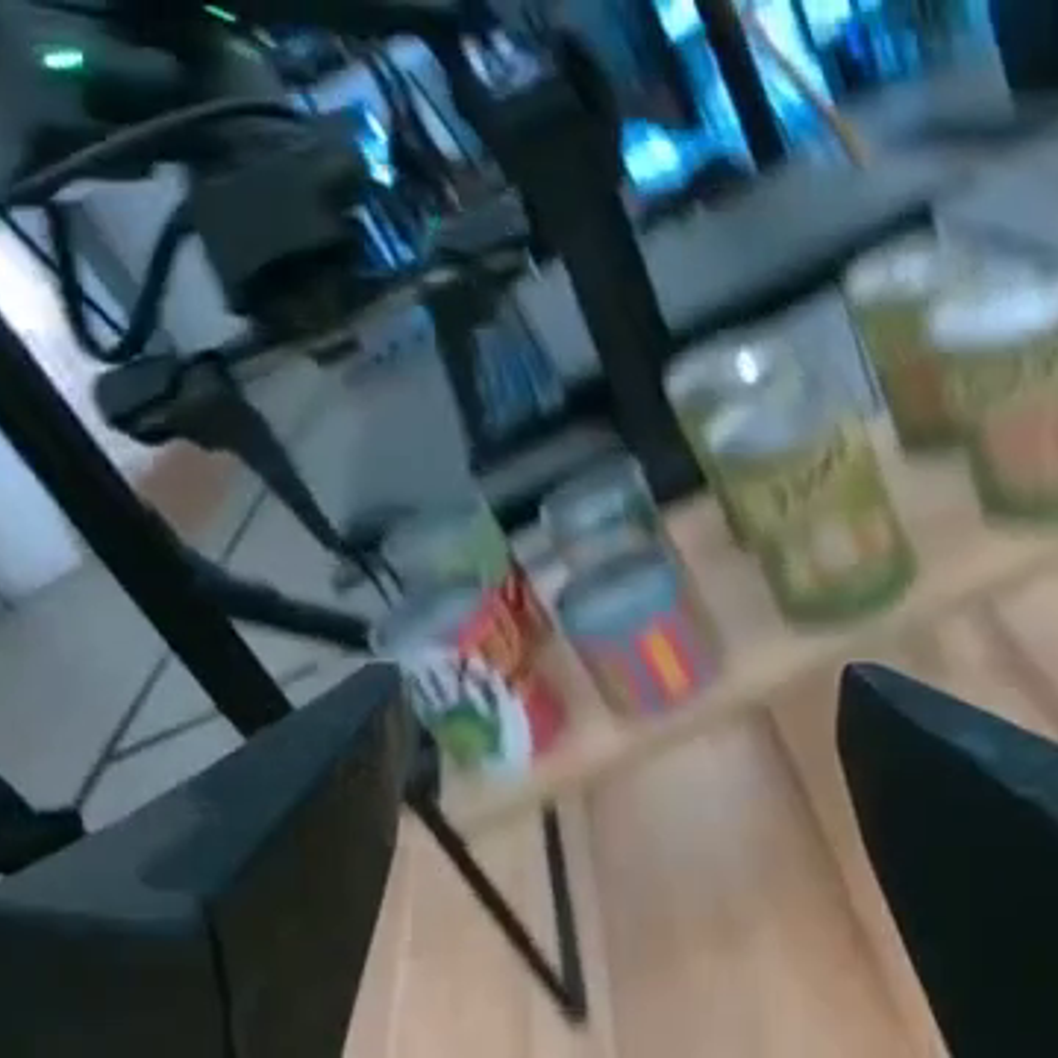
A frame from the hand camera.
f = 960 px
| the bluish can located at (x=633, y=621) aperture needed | 55 millimetres |
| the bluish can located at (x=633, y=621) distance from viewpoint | 427 millimetres |
